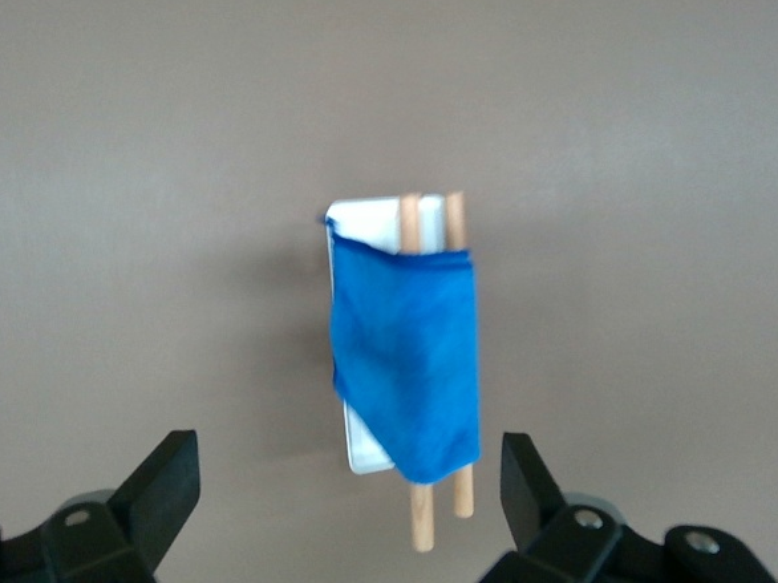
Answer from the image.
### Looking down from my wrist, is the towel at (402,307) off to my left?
no

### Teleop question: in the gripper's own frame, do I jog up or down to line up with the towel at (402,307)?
up

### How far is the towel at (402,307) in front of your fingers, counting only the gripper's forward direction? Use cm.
17.6

